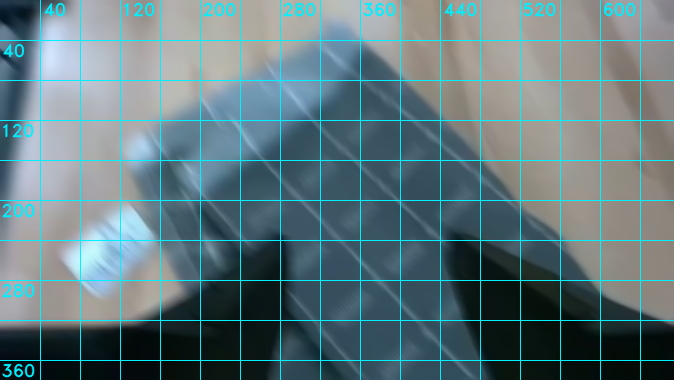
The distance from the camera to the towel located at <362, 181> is 17.9 cm.
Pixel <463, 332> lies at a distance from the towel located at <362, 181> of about 8.2 cm.
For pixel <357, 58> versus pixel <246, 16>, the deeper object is pixel <246, 16>.
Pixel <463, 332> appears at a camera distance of 15.5 cm.
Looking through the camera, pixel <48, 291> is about 21.3 cm away.
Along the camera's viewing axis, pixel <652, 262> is 18.9 cm out.
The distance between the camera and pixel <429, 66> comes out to 23.8 cm.
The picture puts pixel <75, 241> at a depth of 22.2 cm.
